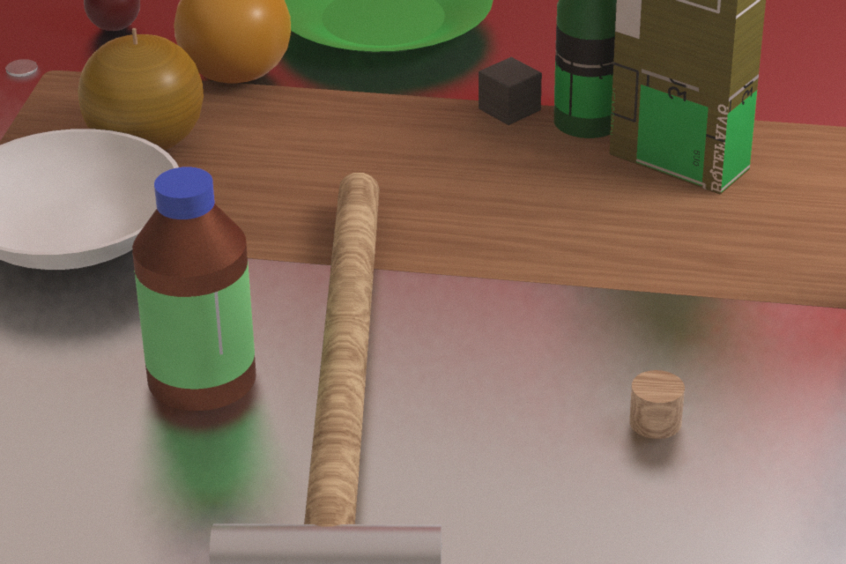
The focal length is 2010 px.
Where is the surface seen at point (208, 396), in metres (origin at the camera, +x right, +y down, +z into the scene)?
(-0.115, 0.061, 1.073)

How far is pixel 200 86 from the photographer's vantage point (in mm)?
1279

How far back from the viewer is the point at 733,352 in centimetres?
111.5

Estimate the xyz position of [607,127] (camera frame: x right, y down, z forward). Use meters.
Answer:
(0.120, -0.100, 1.303)

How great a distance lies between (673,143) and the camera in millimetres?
1249

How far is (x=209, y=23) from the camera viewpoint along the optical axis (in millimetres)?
1322

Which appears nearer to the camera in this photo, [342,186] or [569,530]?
[569,530]

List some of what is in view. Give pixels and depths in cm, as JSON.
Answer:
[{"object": "bottle", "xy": [194, 296], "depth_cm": 103.5}, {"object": "bowl", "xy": [76, 196], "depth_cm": 124.6}]

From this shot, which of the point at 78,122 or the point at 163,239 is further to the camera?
the point at 78,122

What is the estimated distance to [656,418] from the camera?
104.6 centimetres

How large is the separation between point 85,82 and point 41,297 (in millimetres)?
165

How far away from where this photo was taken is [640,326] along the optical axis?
44.71 inches

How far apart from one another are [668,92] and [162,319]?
368mm

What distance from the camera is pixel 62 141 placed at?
1255 millimetres

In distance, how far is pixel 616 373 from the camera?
1100mm

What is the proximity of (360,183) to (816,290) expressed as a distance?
0.912 feet

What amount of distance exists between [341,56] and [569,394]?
405 mm

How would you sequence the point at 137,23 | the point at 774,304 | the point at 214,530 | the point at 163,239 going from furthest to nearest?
1. the point at 137,23
2. the point at 774,304
3. the point at 163,239
4. the point at 214,530
